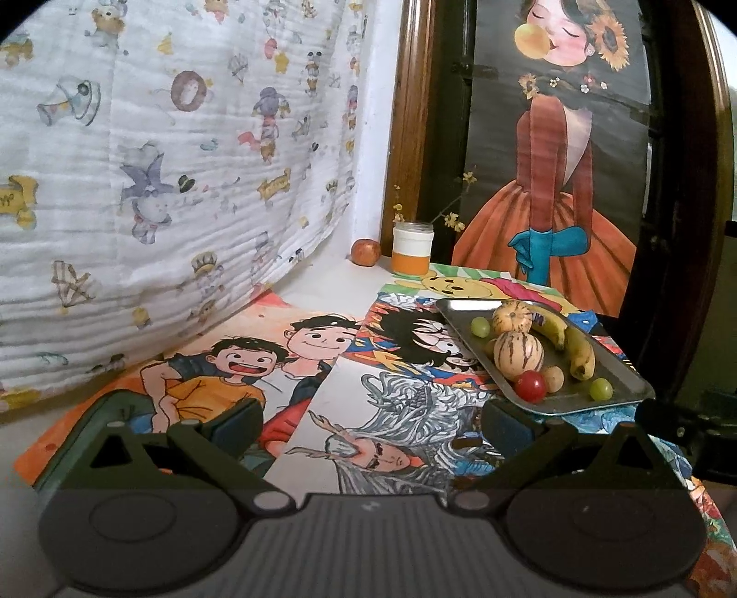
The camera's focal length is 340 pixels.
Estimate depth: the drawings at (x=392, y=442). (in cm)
22.3 cm
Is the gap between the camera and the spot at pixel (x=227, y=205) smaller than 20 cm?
no
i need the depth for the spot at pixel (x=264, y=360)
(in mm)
309 mm
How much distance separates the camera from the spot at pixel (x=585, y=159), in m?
0.780 m
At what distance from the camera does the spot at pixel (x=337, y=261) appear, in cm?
71.8 cm
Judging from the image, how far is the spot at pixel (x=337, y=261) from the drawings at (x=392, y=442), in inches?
21.4 in
